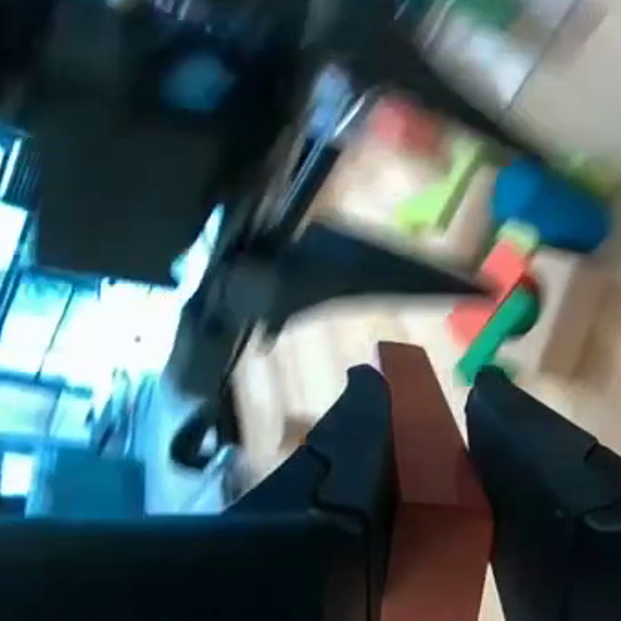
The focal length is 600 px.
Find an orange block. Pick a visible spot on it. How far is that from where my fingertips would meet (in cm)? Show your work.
Where the fingertips would meet: pixel (425, 400), depth ≈ 11.0 cm
Orange block: pixel (501, 264), depth ≈ 33.0 cm
Forward = object depth - fingertip depth = 33.0 - 11.0 = 22.0 cm
Right of the fingertips ≈ 6.2 cm
Down from the fingertips ≈ -3.7 cm
Total distance = √(forward² + right² + down²) = √(22.0² + 6.2² + (-3.7)²) = 23.2 cm
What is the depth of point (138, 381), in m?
3.807
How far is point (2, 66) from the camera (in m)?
0.148
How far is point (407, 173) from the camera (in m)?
0.491
